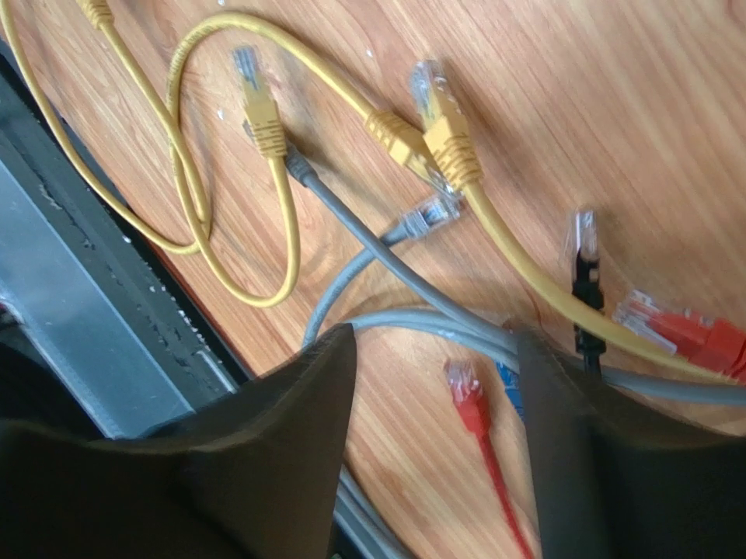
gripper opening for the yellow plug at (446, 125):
1.3 centimeters
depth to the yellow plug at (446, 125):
15.4 centimeters
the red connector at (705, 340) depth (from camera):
14.0 centimeters
